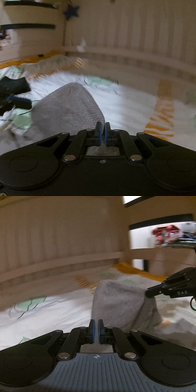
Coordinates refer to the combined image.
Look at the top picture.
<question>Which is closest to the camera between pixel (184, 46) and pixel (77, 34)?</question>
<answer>pixel (184, 46)</answer>
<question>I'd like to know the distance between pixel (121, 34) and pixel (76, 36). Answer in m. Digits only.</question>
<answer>0.565</answer>
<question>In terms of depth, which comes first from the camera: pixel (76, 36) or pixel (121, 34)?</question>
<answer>pixel (121, 34)</answer>
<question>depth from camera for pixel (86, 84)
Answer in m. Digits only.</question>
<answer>0.671</answer>
